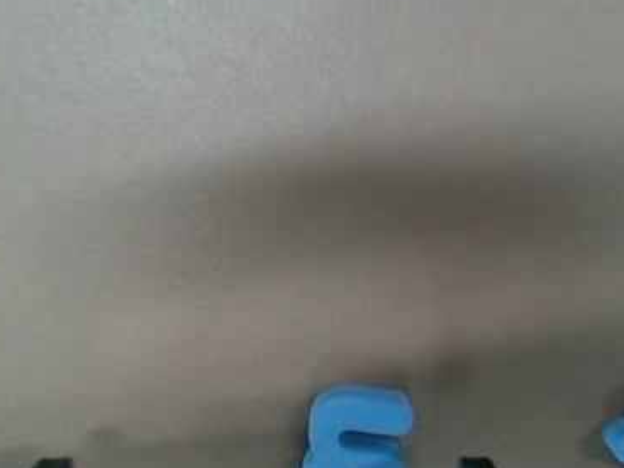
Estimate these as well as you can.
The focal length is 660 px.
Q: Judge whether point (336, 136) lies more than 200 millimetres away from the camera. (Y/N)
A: N.
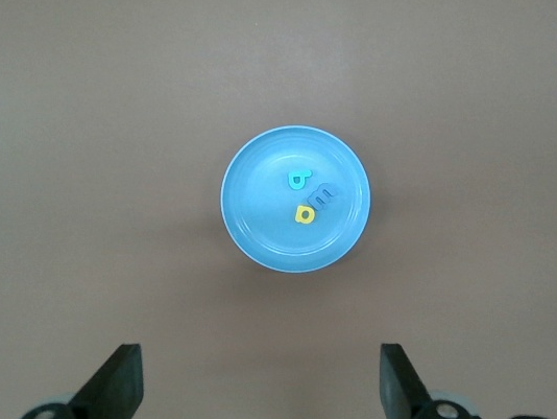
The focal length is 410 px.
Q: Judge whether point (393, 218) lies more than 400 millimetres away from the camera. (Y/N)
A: Y.
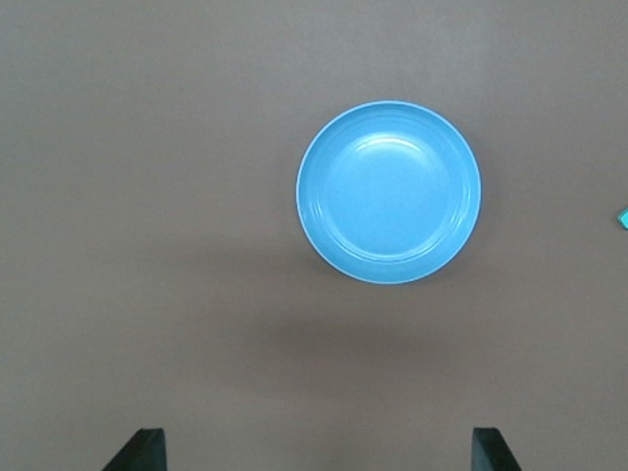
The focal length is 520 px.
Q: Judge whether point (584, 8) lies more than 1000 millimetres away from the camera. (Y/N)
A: N.
